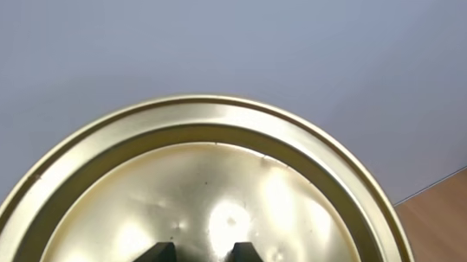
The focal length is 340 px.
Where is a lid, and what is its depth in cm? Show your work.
Pixel: (206, 173)
Opposite edges: (0, 208), (408, 246)
Span in the image = √((408 − 0)² + (246 − 208)²) = 410 px
True span ≈ 15.7 cm
Distance from the camera = focal length × true span / span in the image = 340 × 15.7 / 410 = 13.0 cm
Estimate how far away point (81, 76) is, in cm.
20.7
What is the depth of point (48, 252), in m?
0.136
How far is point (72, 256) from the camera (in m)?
0.136
